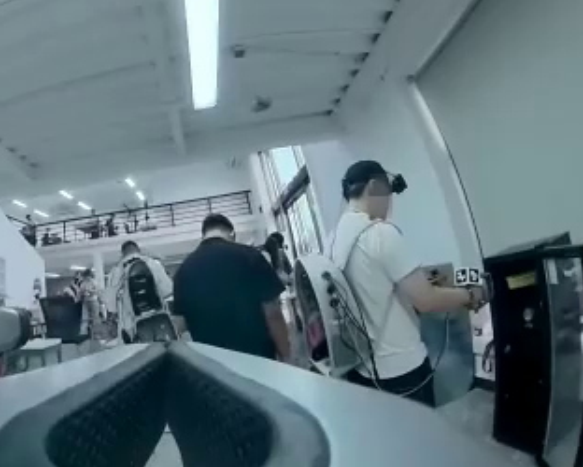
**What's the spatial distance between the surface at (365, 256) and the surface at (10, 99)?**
2.69 m

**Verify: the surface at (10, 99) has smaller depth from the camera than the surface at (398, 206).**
yes

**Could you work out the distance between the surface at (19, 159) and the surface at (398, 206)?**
4.19 m

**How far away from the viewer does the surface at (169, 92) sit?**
1.98 m

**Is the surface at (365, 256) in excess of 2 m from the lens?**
no

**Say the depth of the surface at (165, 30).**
1.47 m

